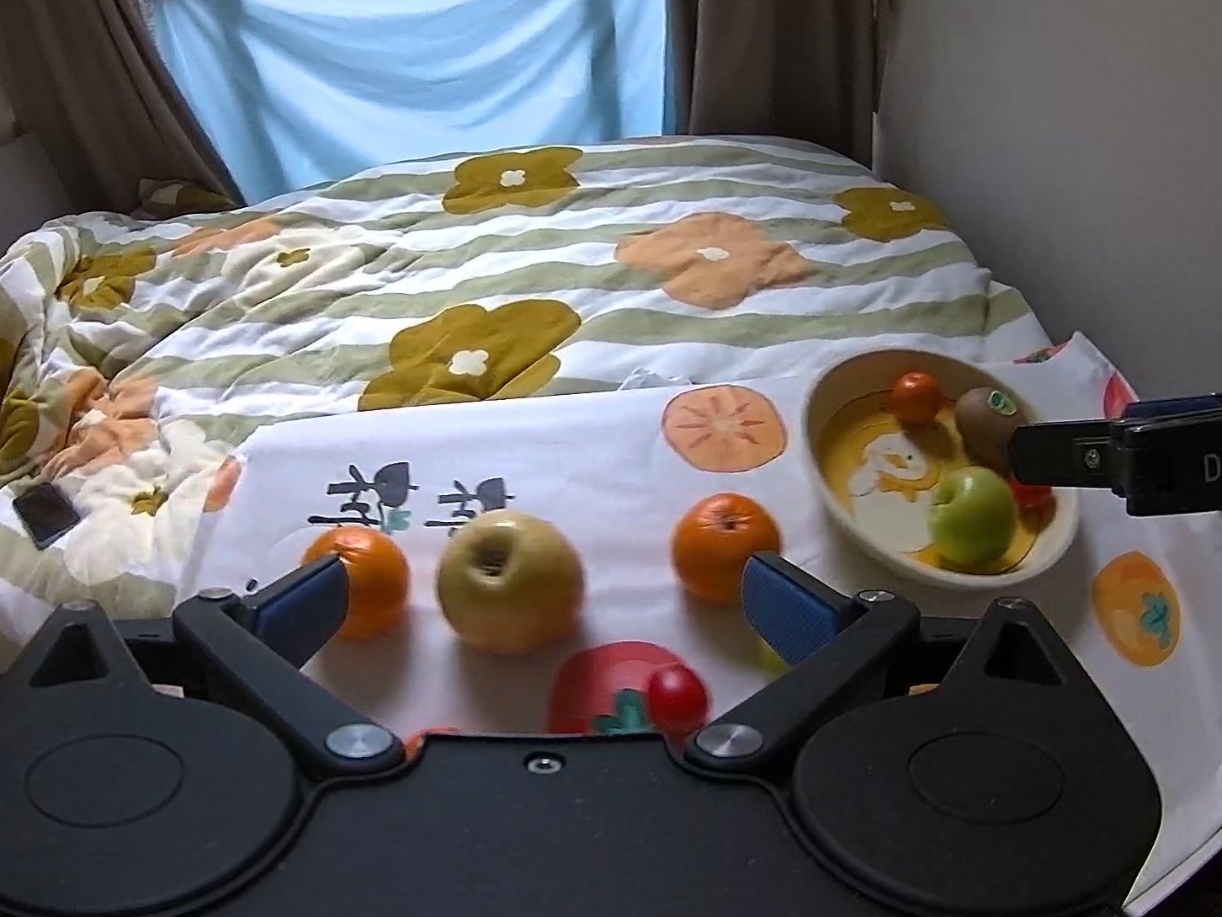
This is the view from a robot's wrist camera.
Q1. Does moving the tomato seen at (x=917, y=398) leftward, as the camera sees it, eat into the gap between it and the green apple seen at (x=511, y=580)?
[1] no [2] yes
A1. 2

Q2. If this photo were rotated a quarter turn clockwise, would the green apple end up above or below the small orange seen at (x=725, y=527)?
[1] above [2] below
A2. 1

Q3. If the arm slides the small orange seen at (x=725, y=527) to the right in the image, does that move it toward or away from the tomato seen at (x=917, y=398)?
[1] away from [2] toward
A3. 2

